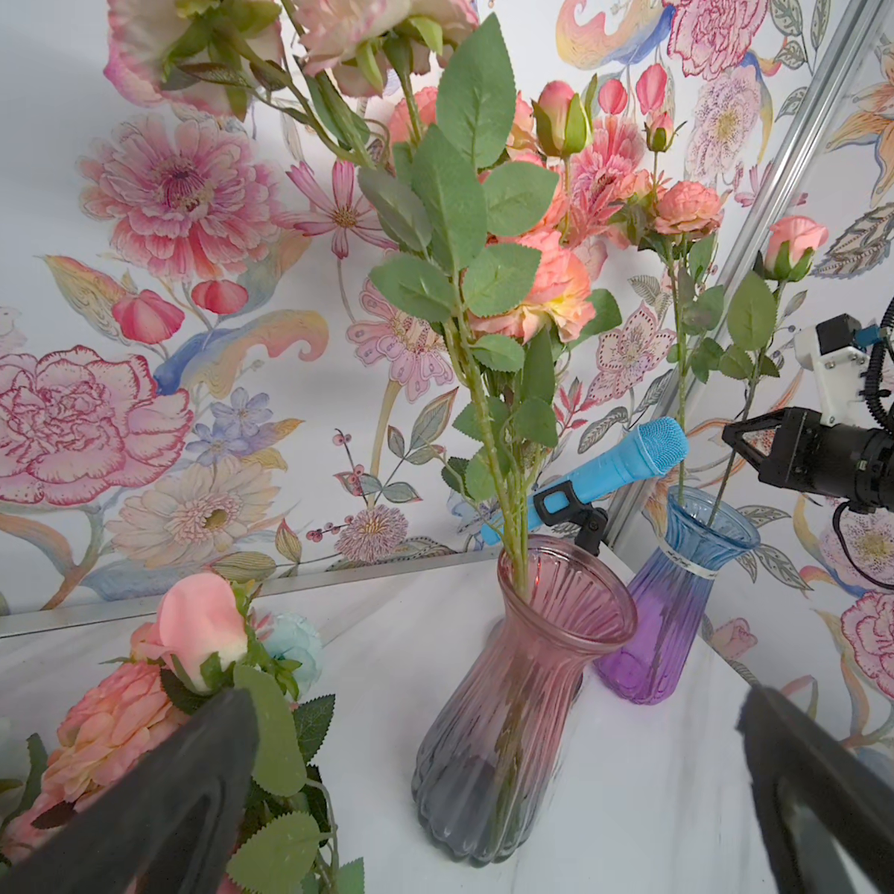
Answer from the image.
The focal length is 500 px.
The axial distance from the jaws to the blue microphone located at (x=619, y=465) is 34.4 centimeters.
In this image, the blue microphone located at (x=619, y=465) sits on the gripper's right.
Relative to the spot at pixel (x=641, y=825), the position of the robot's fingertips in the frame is higher.
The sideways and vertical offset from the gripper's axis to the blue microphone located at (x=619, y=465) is 11.1 centimeters right and 14.6 centimeters down.
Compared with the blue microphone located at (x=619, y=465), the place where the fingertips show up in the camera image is lower.
